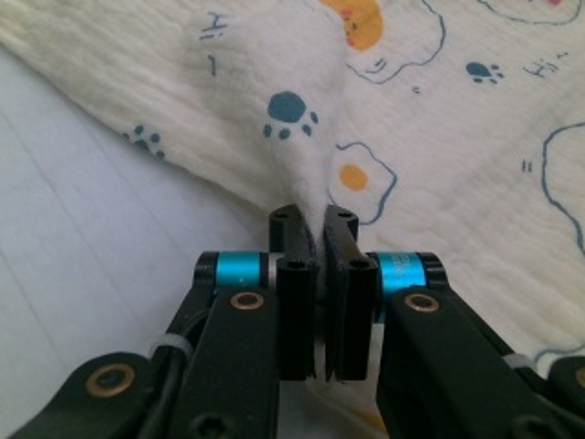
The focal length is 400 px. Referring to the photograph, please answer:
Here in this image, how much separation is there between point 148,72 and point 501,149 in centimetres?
12.9

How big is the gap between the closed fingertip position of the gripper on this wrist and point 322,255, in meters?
0.02

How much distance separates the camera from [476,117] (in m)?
0.16

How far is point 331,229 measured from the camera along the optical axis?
0.294 feet

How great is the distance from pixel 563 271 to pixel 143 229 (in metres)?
0.13

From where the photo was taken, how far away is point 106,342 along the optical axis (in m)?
0.10

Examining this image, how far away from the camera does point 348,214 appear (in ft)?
0.32

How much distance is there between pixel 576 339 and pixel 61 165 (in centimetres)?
16.4

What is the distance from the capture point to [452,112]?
0.515 feet

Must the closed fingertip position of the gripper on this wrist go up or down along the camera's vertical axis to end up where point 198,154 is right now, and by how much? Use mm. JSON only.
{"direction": "up", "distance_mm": 26}

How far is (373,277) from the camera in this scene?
76 millimetres

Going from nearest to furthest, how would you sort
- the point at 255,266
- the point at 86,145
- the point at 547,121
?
the point at 255,266 → the point at 86,145 → the point at 547,121

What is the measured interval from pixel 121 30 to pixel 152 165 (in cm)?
5.4

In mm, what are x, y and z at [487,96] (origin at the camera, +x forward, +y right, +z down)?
(164, 79, -50)

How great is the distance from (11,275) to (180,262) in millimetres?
46

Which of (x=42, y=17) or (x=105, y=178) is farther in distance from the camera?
(x=42, y=17)

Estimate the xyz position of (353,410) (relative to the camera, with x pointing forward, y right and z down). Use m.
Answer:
(0.084, 0.013, 0.040)

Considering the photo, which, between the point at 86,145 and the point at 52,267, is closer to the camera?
the point at 52,267

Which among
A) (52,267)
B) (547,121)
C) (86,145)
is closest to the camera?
(52,267)

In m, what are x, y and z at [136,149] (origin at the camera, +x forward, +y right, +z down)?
(0.127, -0.051, -0.023)

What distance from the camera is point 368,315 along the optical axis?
0.252ft

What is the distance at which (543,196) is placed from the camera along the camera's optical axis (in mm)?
141

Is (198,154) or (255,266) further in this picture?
(198,154)

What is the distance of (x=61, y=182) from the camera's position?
12.1cm

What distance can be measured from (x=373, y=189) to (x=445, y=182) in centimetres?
2.6

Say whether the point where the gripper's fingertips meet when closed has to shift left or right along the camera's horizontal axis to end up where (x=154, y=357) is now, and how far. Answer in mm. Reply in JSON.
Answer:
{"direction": "left", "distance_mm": 25}

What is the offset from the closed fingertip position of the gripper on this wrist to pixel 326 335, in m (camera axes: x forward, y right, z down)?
(-0.028, 0.004, 0.017)
